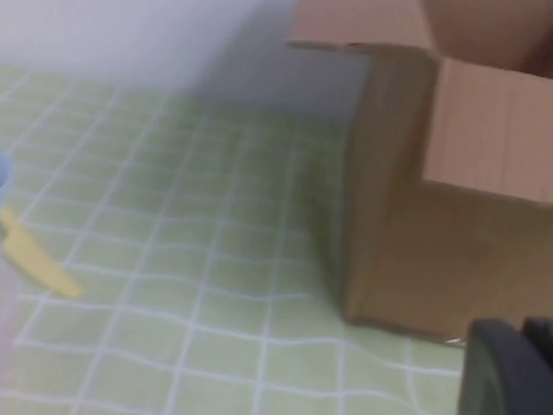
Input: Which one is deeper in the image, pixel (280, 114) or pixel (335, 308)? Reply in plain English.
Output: My answer is pixel (280, 114).
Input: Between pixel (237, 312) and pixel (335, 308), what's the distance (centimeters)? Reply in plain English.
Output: Looks like 6.7 cm.
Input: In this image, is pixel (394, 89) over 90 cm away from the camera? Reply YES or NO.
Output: NO
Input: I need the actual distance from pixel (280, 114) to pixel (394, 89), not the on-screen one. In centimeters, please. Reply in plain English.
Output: I'd say 28.0 cm.
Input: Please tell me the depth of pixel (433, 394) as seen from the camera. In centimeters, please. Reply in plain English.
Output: About 42.6 cm.
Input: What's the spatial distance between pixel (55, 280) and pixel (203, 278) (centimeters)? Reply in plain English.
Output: Roughly 9.8 cm in a straight line.
